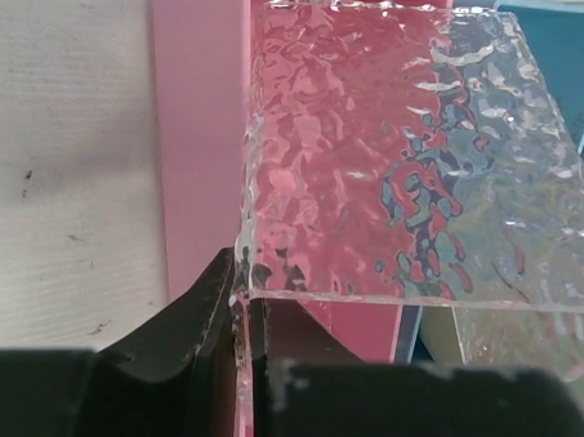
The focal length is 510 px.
left or right for the pink bin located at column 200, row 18

Going by the photo, left.

0.09 metres forward along the gripper axis — would that still leave it short of the pink bin? True or false?

false

